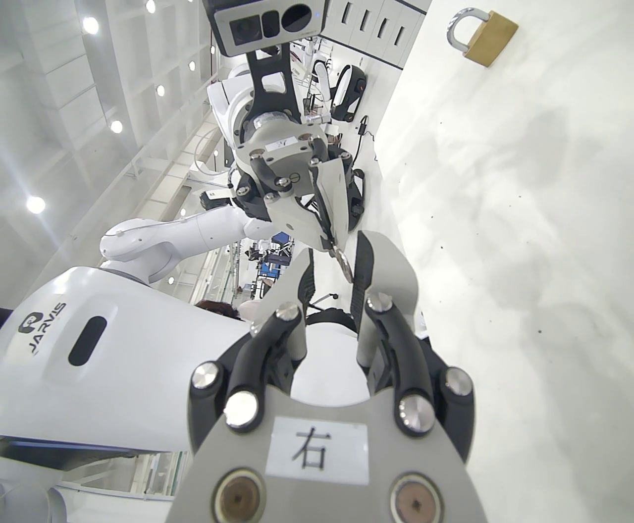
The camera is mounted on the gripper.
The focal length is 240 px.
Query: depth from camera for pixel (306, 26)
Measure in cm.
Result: 13 cm.
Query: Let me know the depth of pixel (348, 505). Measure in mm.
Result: 43 mm from the camera.
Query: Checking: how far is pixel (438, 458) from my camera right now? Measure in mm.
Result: Roughly 49 mm.
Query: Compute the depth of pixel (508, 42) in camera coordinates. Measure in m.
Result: Approximately 0.22 m.
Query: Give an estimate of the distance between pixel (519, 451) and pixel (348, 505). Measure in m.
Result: Best guess: 0.20 m.
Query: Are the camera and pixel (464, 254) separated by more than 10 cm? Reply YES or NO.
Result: YES
